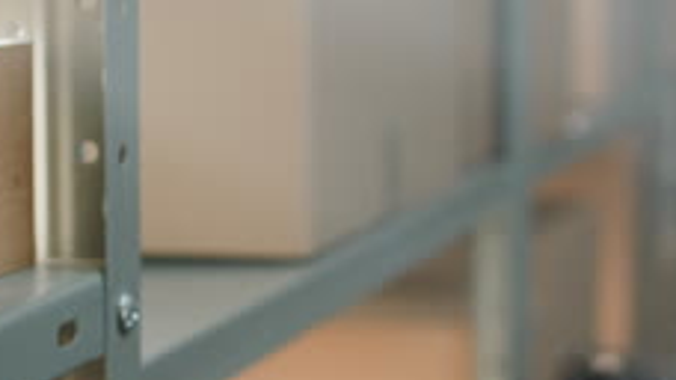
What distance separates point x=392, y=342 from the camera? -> 2.69 m.
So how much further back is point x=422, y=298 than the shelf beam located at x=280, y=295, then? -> 0.80 m.
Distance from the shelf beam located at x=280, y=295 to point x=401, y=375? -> 0.71 m.
